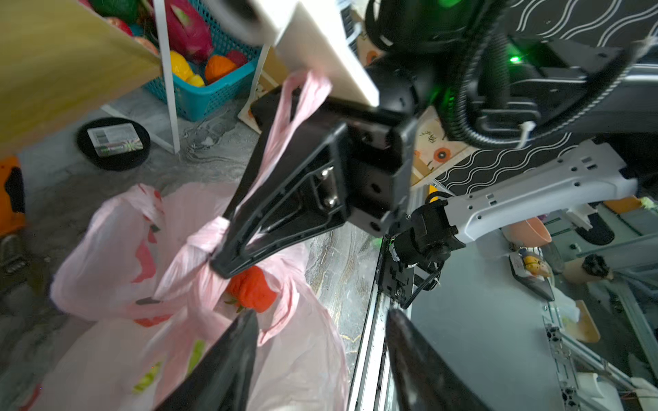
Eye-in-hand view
- Which direction, left or right, aligns the end effector with the twisted knot near (214, 238)?
- Left.
- In this wrist-cam shot, should you move up or down to point straight at the twisted knot near (214, 238)?
- Up.
- Along the gripper's pointing direction, how far is the fingertip plane from the twisted knot near (214, 238)?
- ~2.6 cm.
